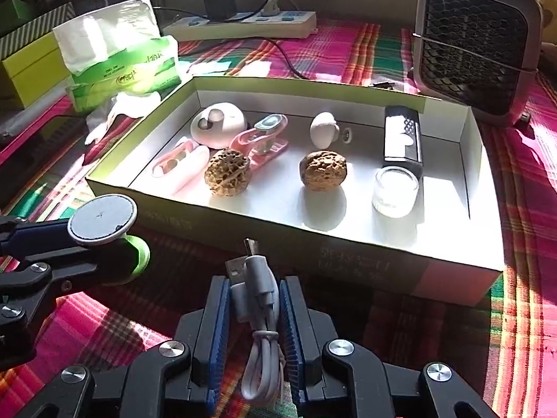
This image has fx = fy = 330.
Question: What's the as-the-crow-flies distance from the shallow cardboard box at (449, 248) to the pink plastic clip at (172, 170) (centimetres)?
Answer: ~18.0 centimeters

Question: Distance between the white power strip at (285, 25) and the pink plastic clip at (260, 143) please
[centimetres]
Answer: Somewhere around 29.5 centimeters.

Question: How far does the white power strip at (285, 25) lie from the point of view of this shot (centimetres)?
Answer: The white power strip at (285, 25) sits about 41.4 centimeters away.

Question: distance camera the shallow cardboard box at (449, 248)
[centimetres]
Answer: Around 15.9 centimeters.

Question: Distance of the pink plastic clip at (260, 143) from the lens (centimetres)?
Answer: About 21.9 centimeters from the camera.

